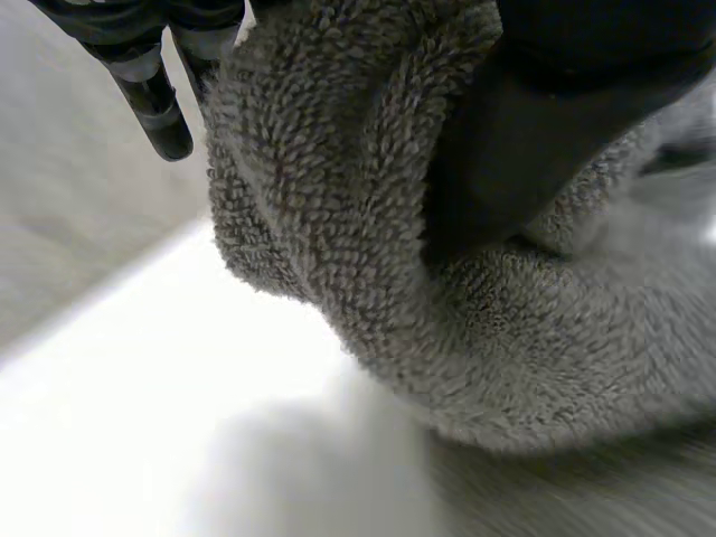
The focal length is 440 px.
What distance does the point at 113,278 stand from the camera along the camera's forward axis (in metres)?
0.59

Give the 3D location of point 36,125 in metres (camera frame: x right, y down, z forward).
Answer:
(-0.392, -0.178, 0.529)

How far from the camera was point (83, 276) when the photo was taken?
22.81 inches

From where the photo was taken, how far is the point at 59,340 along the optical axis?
1.563 ft

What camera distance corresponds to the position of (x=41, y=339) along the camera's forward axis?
49.8 cm

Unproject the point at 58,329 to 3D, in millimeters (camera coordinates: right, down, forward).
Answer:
(-349, 67, 506)

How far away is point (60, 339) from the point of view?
18.83 inches

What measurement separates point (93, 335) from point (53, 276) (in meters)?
0.16

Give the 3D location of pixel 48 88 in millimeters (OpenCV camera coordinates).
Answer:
(-383, -226, 536)

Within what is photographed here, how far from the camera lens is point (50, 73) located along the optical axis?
1.763 ft

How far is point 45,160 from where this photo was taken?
0.54 metres

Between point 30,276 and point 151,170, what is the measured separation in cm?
21.3

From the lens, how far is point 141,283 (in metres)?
0.54

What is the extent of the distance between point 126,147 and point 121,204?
0.266 feet

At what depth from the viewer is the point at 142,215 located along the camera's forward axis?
636 mm

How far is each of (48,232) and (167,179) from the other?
0.18 metres
